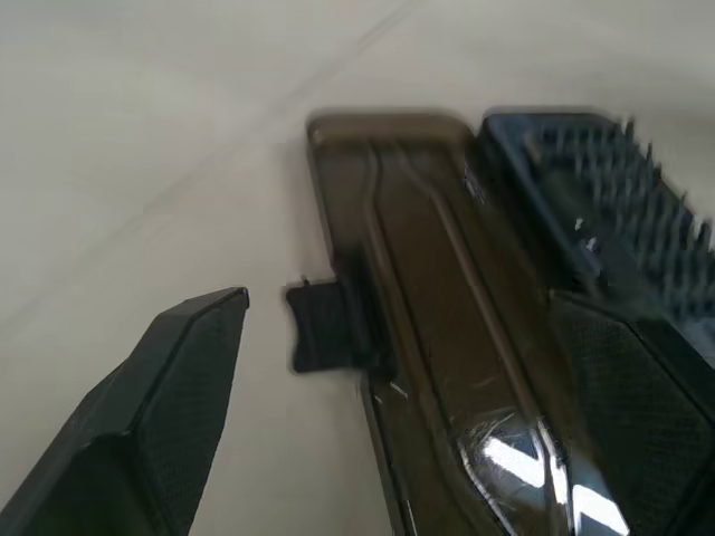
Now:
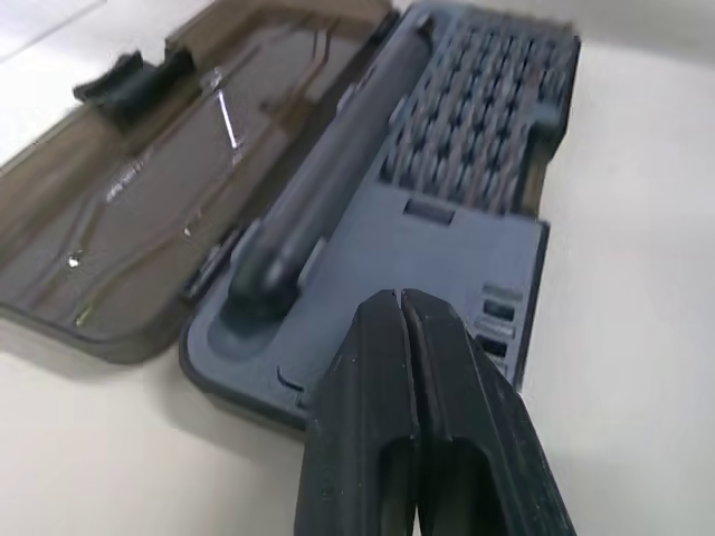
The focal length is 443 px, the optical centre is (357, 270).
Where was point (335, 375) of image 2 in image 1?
on the gripper
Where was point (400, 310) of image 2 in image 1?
on the gripper
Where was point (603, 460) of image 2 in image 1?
out of view
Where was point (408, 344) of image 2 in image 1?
on the gripper
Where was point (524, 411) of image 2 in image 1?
on the gripper
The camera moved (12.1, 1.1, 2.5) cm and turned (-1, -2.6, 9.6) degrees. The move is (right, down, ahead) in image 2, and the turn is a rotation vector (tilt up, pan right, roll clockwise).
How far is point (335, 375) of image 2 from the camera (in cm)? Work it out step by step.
In image 1: it moves with the camera, so can't triangulate
Estimated depth: about 6.7 cm
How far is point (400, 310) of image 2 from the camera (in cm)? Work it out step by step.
In image 1: it moves with the camera, so can't triangulate
Estimated depth: about 8.2 cm
